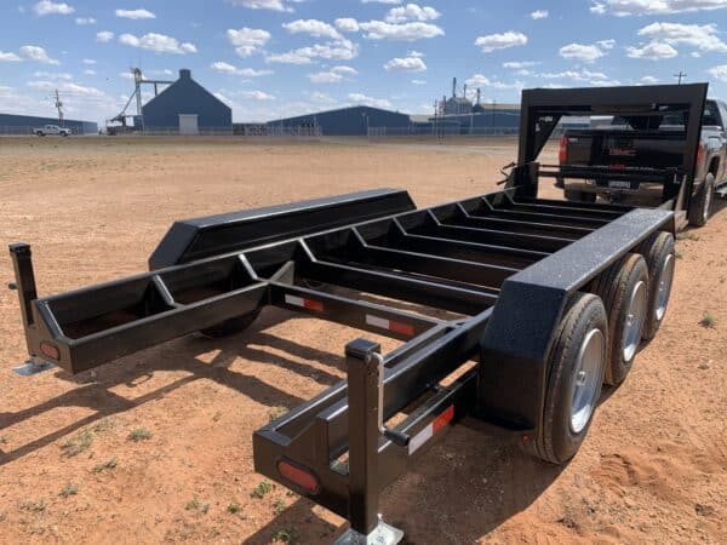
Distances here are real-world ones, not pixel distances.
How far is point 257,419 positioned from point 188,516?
0.86 meters

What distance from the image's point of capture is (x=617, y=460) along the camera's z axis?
306cm

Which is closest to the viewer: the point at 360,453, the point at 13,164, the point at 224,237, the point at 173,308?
the point at 360,453

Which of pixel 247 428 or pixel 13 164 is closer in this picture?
pixel 247 428

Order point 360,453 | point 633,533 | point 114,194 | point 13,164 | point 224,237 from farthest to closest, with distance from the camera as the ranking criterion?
point 13,164, point 114,194, point 224,237, point 633,533, point 360,453

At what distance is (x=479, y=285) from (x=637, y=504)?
6.53ft

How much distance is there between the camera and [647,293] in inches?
162

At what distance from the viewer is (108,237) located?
328 inches

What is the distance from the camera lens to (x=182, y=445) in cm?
318

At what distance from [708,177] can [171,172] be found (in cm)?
1565

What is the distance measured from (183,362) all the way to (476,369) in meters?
2.39

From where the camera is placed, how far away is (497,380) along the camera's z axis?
2621 millimetres

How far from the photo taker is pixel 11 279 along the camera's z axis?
20.3 ft

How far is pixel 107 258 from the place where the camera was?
7078mm

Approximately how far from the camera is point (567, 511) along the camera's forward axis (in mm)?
2693

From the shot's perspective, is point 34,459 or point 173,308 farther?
point 173,308

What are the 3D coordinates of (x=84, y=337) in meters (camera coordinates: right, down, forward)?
(-1.55, 0.36, 3.22)

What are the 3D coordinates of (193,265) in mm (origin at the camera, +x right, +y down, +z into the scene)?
(-1155, -45, 3953)

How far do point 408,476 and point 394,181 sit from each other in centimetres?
1422

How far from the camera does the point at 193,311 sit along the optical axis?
345 centimetres

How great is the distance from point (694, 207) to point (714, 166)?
111cm

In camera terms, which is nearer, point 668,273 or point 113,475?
point 113,475

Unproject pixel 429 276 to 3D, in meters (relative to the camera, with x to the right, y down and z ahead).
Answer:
(0.53, 0.03, 4.69)
